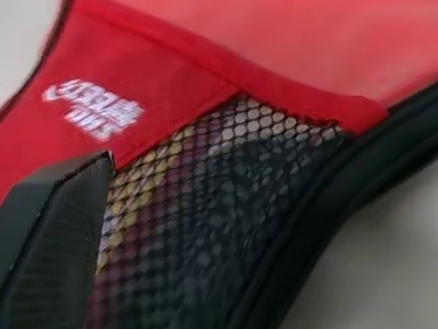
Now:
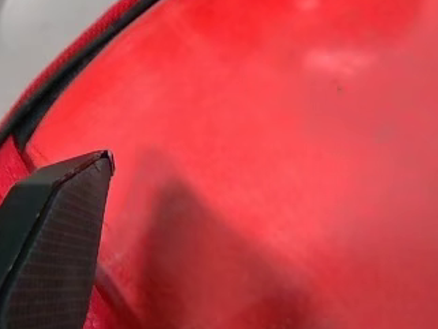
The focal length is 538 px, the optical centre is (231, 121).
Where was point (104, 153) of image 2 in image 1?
on the gripper
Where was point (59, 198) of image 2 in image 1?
on the gripper
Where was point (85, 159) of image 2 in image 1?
on the gripper
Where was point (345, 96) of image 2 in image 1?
out of view
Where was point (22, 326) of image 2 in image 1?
on the gripper
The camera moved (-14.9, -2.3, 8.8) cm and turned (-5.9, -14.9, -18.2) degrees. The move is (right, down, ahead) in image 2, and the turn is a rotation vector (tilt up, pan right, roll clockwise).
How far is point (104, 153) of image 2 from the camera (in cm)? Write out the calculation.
Same point in image 1: it moves with the camera, so can't triangulate
Depth ~ 10.1 cm
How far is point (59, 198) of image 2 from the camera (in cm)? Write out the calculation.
Same point in image 1: it moves with the camera, so can't triangulate
Depth ~ 7.8 cm
